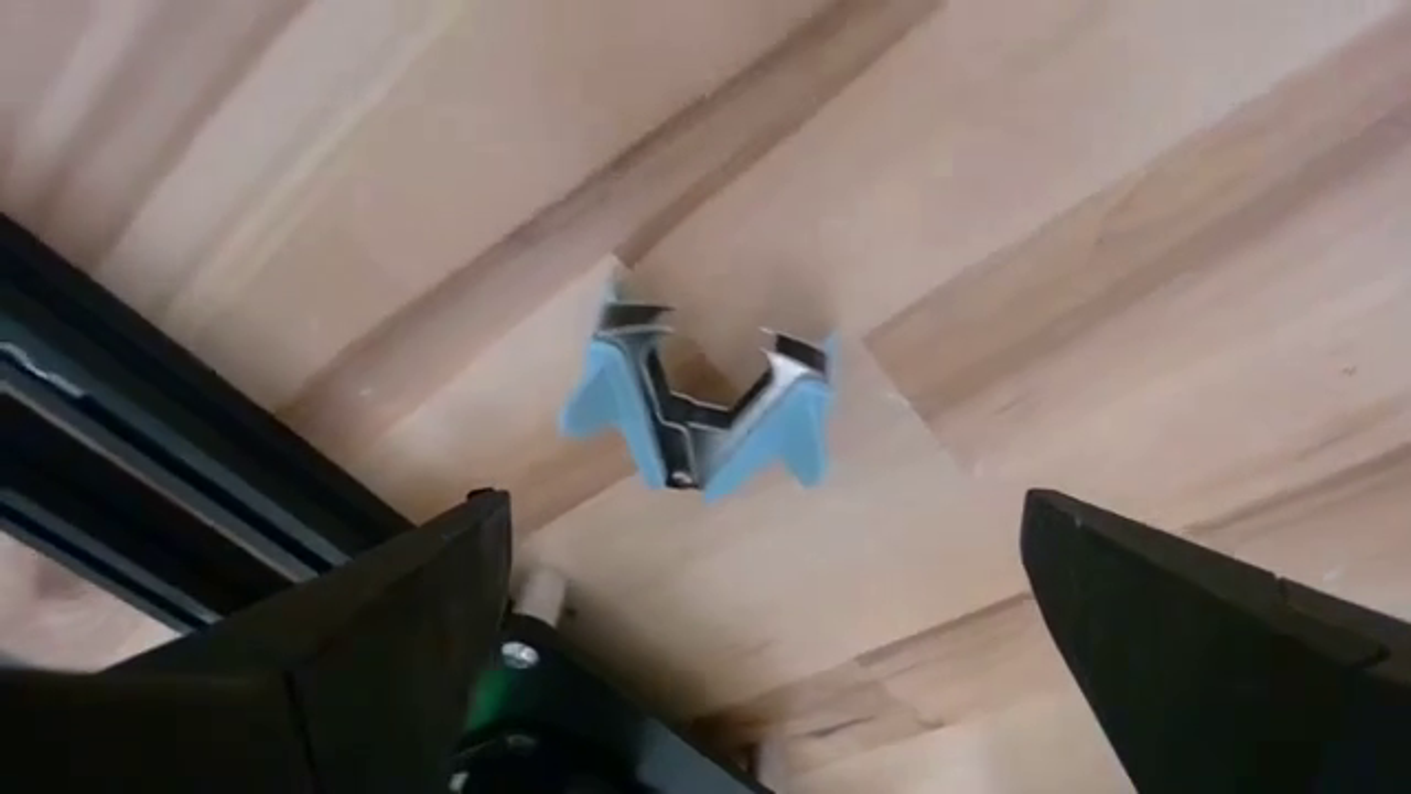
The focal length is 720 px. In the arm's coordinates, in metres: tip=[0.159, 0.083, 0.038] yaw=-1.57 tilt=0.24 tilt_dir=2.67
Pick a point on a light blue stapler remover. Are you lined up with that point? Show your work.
Light blue stapler remover: at (702, 444)
Spot straight below the gripper: (783, 411)
Gap right in the picture ≈ -0.017 m
Gap up in the picture ≈ -0.015 m
Picture right, in the arm's axes = (cos(yaw), sin(yaw)) = (cos(-1.57), sin(-1.57)) = (0.001, -1.000)
Picture up, in the arm's axes = (-sin(yaw), cos(yaw)) = (1.000, 0.001)
Move = gap right * picture right + gap up * picture up = -0.017 * (0.001, -1.000) + (-0.015) * (1.000, 0.001) = (-0.015, 0.017) m
Target = tip + move = (0.159, 0.083) + (-0.015, 0.017) = (0.144, 0.100) m
Distance to move = sqrt((-0.015)^2 + 0.017^2) = 0.023 m
Lined up (within 0.02 m)? 0.023 >= 0.02, so no
